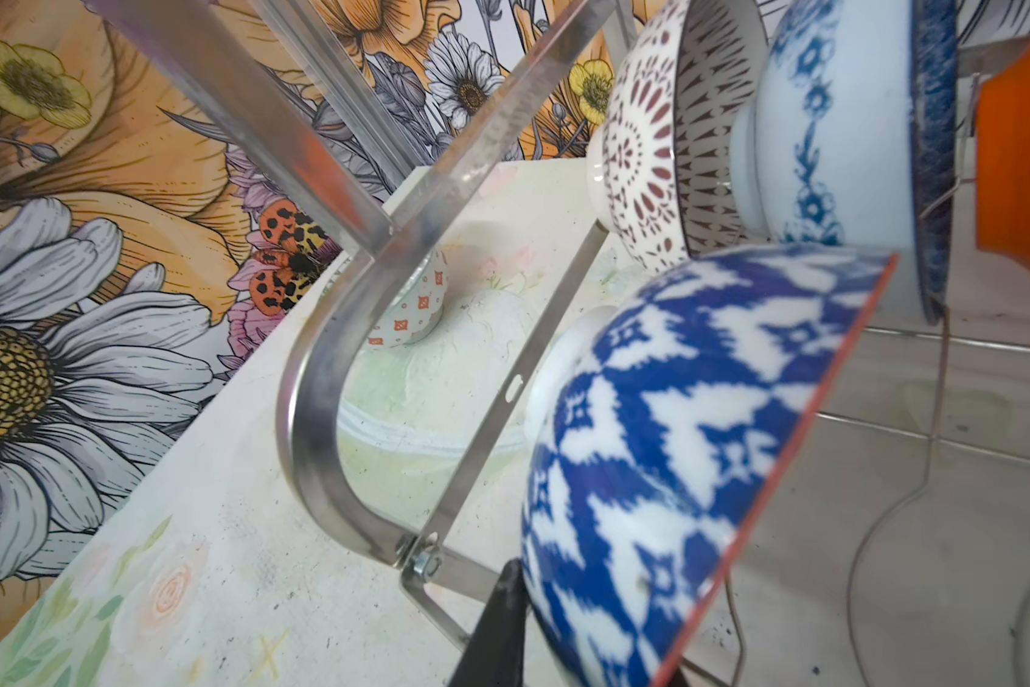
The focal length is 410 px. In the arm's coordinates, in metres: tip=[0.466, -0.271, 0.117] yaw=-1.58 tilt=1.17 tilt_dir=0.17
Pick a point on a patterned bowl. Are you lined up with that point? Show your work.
Patterned bowl: at (675, 427)
Spot straight below the gripper: (565, 589)
Gap right in the picture ≈ 0.035 m
Gap up in the picture ≈ 0.009 m
Picture right, in the arm's axes = (cos(yaw), sin(yaw)) = (cos(-1.58), sin(-1.58)) = (-0.009, -1.000)
Picture up, in the arm's axes = (-sin(yaw), cos(yaw)) = (1.000, -0.009)
Move = gap right * picture right + gap up * picture up = 0.035 * (-0.009, -1.000) + 0.009 * (1.000, -0.009) = (0.009, -0.035) m
New position = tip + move = (0.466, -0.271) + (0.009, -0.035) = (0.475, -0.306) m
Length of the move = sqrt(0.009^2 + (-0.035)^2) = 0.036 m
Lined up (within 0.02 m)? 0.036 >= 0.02, so no
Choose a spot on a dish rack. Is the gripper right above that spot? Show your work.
Dish rack: at (172, 28)
Spot straight below the gripper: (565, 589)
Gap right in the picture ≈ -0.040 m
Gap up in the picture ≈ 0.076 m
Picture right, in the arm's axes = (cos(yaw), sin(yaw)) = (cos(-1.58), sin(-1.58)) = (-0.009, -1.000)
Picture up, in the arm's axes = (-sin(yaw), cos(yaw)) = (1.000, -0.009)
Move = gap right * picture right + gap up * picture up = -0.040 * (-0.009, -1.000) + 0.076 * (1.000, -0.009) = (0.076, 0.039) m
New position = tip + move = (0.466, -0.271) + (0.076, 0.039) = (0.542, -0.232) m
Length of the move = sqrt(0.076^2 + 0.039^2) = 0.085 m
Lined up (within 0.02 m)? 0.085 >= 0.02, so no
